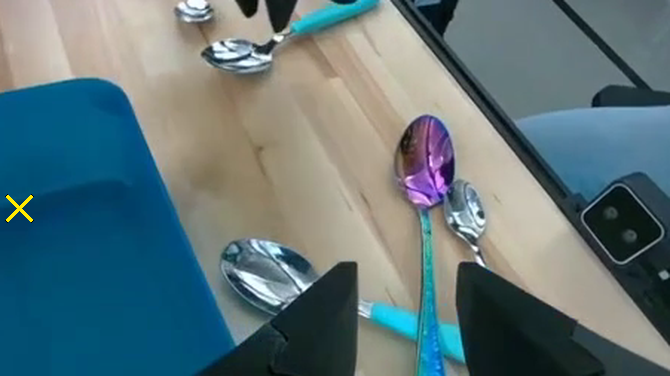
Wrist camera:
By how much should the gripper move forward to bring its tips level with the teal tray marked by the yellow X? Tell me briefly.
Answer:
Around 14.1 cm forward.
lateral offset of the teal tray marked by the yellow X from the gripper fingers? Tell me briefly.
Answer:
Approximately 19.5 cm to the left.
